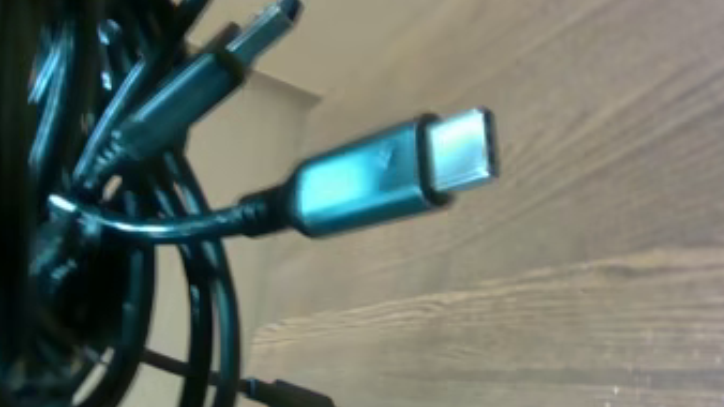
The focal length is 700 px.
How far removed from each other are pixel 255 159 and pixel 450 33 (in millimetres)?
415

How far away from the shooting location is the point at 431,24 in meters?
0.842

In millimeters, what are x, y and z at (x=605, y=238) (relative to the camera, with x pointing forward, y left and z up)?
(486, -154, -24)

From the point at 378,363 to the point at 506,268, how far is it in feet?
0.609

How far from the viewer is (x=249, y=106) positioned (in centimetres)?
110.2

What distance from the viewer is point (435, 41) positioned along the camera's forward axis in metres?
0.814

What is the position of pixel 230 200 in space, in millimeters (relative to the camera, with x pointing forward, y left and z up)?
(1067, 206, 5)

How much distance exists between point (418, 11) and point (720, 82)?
475 mm

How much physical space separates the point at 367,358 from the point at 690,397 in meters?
0.358

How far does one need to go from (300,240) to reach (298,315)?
0.426 feet

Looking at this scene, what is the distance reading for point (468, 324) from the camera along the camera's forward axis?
22.78 inches

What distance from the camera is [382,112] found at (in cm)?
88.1

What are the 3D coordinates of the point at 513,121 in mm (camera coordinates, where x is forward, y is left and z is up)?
(625, -124, 69)

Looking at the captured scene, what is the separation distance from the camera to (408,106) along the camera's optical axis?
0.818 m

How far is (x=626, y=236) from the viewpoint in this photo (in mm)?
470

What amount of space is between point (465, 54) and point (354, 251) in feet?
0.809

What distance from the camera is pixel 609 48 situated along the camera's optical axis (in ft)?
1.807

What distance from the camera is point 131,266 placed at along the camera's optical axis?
0.114 metres
